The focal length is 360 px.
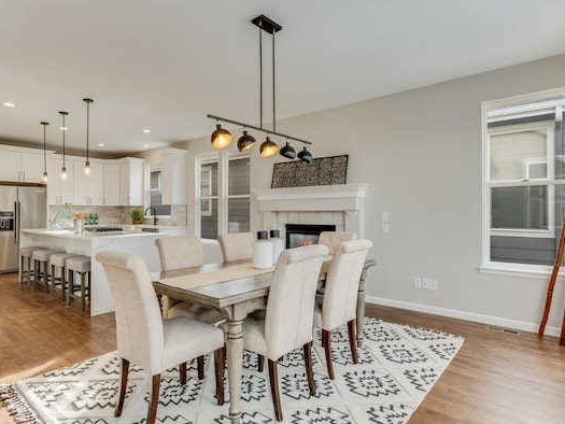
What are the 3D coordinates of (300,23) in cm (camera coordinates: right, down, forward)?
(13, -141, 270)

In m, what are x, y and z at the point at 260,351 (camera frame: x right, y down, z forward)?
(-0.13, 0.83, 2.17)

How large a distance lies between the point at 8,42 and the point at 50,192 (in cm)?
484

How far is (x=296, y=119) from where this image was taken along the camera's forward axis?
5.35 metres

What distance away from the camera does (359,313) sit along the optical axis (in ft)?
10.7

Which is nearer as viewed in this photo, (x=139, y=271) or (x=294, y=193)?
(x=139, y=271)

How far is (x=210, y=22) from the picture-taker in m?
2.65

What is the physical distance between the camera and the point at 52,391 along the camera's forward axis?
2366 millimetres

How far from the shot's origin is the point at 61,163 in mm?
7262

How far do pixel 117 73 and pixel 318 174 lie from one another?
2.71m

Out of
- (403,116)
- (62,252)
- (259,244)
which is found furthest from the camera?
(62,252)

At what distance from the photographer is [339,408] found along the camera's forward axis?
2223 mm

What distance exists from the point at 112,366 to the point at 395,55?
353 cm

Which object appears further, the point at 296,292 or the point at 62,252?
the point at 62,252

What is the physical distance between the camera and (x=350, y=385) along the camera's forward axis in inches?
98.3

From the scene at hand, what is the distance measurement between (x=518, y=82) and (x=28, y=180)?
780 centimetres

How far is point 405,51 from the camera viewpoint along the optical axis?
127 inches

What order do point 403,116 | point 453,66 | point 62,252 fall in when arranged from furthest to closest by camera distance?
point 62,252, point 403,116, point 453,66

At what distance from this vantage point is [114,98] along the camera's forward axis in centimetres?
435

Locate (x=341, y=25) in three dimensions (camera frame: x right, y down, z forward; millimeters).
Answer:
(446, -1414, 2751)

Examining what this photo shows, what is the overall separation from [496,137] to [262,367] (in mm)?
3293

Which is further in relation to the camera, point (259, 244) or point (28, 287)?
point (28, 287)

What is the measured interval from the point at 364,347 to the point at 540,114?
2.85 metres
